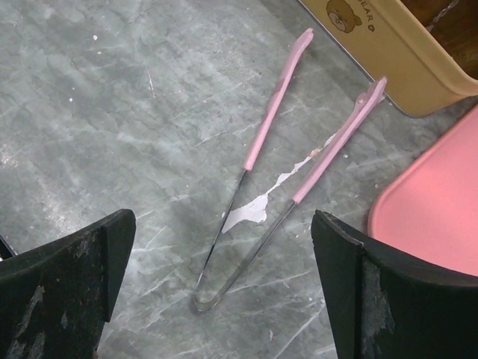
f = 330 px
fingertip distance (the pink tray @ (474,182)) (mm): 187
